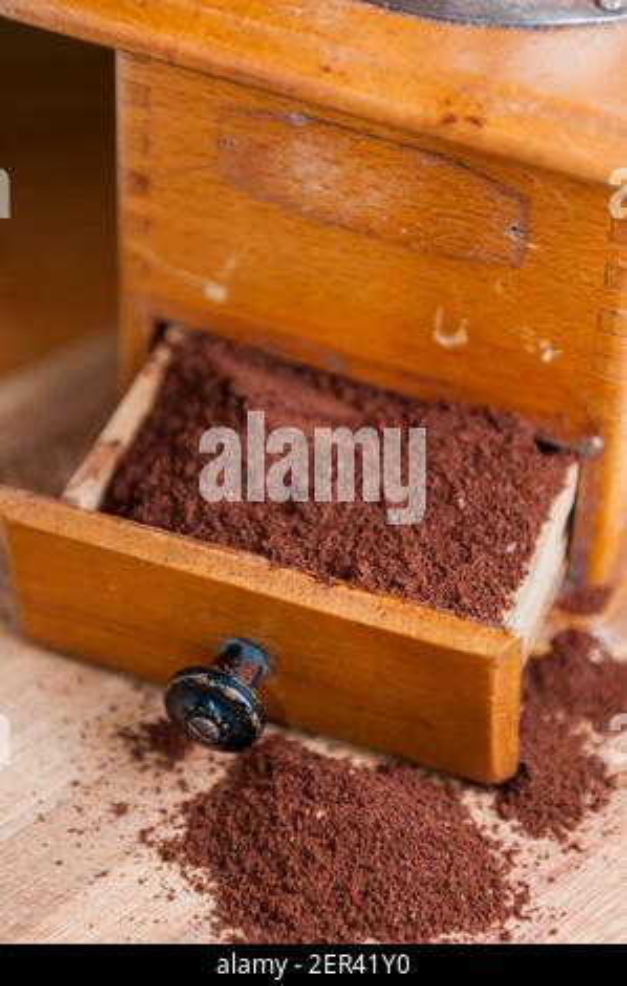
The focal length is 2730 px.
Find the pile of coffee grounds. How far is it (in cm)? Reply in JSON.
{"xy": [347, 536], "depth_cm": 55.3}
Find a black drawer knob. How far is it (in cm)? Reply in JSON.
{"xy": [221, 697], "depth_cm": 53.2}
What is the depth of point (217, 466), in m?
0.566
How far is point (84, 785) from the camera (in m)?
0.562
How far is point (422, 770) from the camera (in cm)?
56.5
